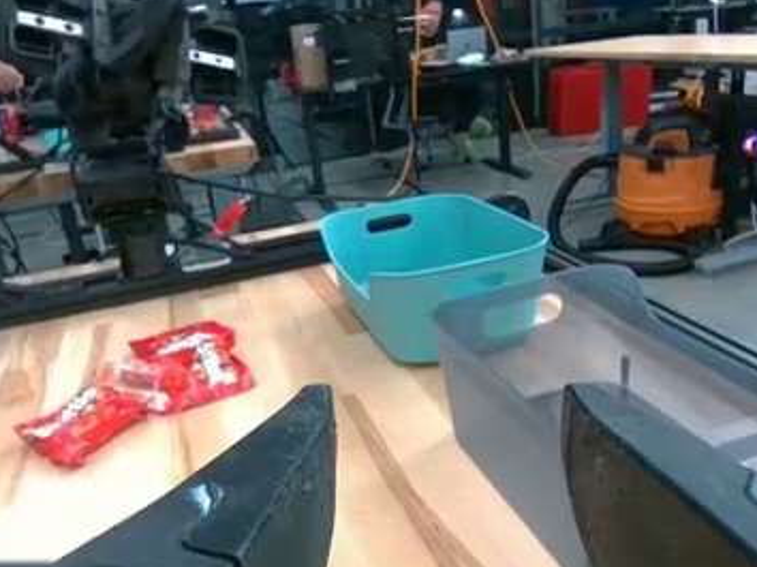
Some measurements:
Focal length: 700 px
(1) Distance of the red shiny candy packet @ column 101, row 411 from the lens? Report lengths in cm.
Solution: 47.3 centimeters.
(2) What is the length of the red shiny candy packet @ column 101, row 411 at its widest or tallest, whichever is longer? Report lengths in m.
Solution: 0.070 meters.
